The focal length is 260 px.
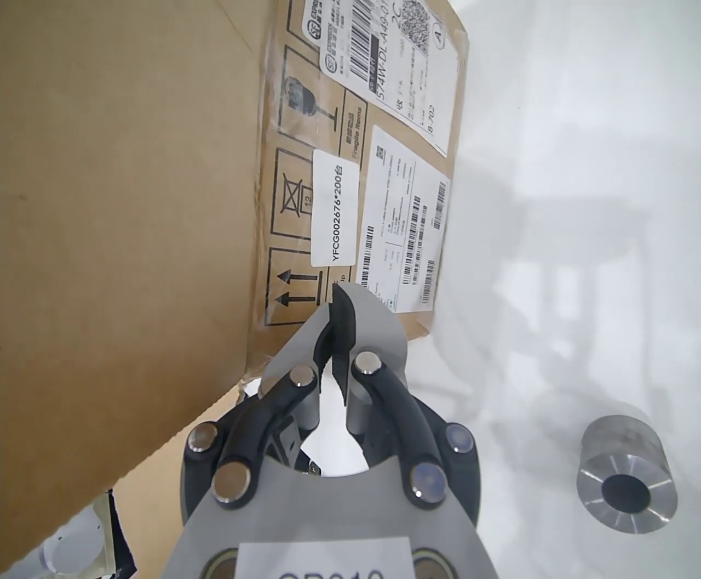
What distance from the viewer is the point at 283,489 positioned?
0.063 metres

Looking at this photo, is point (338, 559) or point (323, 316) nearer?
point (338, 559)

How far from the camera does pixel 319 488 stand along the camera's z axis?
0.063 meters

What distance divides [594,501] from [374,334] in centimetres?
18.9

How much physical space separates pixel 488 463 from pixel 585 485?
6.2 cm

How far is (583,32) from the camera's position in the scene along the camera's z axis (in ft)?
0.491

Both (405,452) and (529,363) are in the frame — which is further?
(529,363)

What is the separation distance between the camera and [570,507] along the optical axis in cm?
16.3

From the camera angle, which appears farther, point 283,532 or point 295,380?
point 295,380

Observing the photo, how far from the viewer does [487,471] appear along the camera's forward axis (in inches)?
7.73

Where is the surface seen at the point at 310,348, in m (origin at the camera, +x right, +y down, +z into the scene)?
(-0.012, 0.022, 0.098)

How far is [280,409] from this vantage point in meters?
0.078

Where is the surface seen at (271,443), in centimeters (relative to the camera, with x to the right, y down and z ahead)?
(-2.0, 4.3, 7.4)

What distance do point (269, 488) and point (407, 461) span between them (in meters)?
0.034

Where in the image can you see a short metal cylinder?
(627,476)

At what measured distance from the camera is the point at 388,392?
2.99 inches

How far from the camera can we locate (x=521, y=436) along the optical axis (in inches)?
7.31
